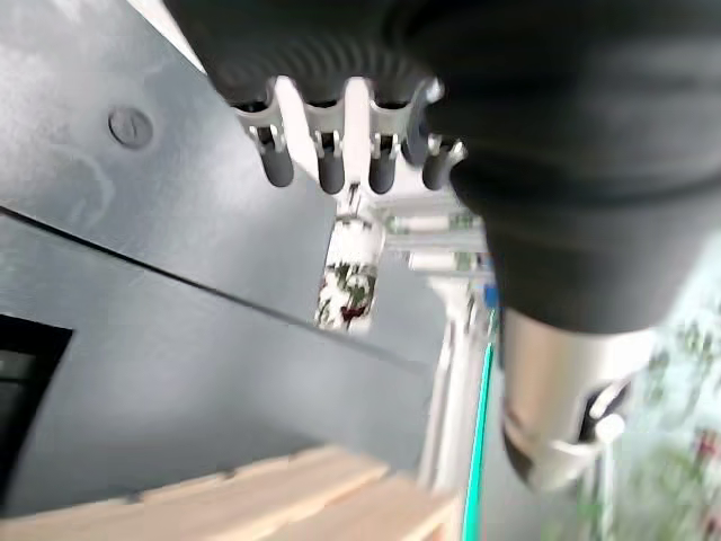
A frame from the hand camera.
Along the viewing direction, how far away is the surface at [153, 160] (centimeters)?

23.2

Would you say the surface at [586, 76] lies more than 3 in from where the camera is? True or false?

false

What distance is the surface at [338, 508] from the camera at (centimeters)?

25.2

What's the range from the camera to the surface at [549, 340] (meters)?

0.068

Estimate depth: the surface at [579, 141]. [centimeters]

4.7

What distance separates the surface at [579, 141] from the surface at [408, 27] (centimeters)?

3.3

